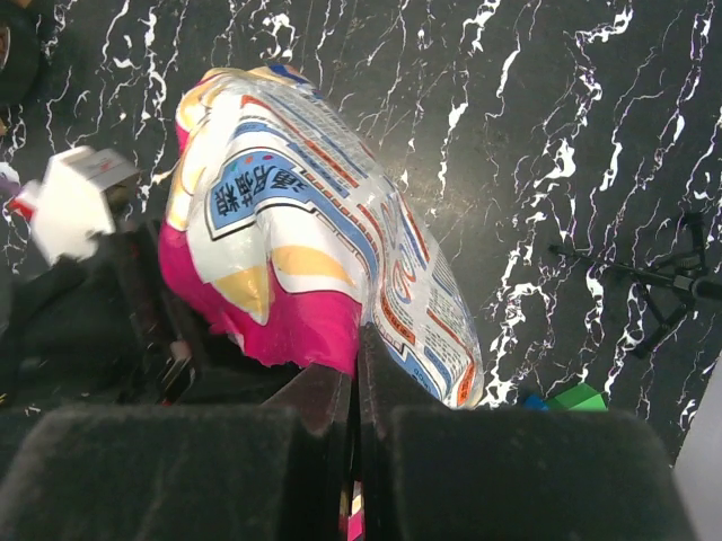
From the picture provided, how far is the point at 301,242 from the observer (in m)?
0.145

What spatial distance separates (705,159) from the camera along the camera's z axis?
0.473 metres

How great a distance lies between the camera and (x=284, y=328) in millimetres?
135

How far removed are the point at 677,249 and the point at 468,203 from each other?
245 mm

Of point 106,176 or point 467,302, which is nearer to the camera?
point 106,176

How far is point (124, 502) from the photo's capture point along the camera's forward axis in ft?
0.098

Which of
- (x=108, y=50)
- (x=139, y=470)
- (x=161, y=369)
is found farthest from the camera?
(x=108, y=50)

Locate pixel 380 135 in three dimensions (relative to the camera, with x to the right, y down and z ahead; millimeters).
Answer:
(19, -139, 440)

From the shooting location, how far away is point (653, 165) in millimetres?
469

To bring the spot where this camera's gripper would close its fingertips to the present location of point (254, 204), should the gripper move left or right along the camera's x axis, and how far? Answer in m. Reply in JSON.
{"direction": "left", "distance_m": 0.037}

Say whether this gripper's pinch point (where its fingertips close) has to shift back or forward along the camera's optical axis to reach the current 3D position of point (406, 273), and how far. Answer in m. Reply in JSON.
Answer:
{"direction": "forward", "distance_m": 0.067}

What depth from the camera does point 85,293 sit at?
0.636 feet

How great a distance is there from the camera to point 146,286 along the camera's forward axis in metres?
0.206

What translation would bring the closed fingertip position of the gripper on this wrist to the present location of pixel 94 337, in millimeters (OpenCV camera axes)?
(-112, 7, 37)

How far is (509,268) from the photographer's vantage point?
472 millimetres

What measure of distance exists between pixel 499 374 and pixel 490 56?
333 mm

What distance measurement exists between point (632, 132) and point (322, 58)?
13.03 inches

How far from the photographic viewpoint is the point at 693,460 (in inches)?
20.47

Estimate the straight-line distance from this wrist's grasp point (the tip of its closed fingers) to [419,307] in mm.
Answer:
68

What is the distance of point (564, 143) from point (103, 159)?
420mm

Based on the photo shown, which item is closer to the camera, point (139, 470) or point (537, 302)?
point (139, 470)

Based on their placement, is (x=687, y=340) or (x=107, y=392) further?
(x=687, y=340)

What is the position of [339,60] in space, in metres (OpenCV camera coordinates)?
(-0.022, -0.208, 0.426)

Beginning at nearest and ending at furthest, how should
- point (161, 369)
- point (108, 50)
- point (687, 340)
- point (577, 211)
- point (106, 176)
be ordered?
point (161, 369) < point (106, 176) < point (108, 50) < point (577, 211) < point (687, 340)

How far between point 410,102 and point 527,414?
44.5 centimetres

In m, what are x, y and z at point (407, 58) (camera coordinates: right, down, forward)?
(0.045, -0.213, 0.431)

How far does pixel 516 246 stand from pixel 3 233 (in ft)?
1.682
